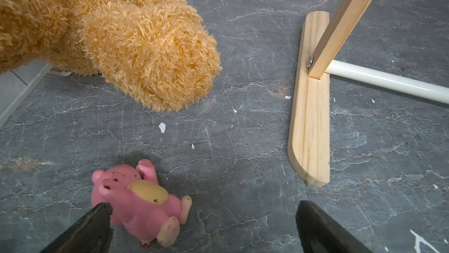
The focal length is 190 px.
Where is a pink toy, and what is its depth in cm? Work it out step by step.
Location: (151, 213)
Endpoints: (107, 170), (178, 235)
Size in the image = √((178 - 107)² + (235 - 170)²) = 96 px
Real size ≈ 5.8 cm
Distance = focal length × real size / size in the image = 190 × 5.8 / 96 = 11.5 cm
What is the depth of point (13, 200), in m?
0.144
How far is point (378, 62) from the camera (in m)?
0.229
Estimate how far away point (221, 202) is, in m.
0.144
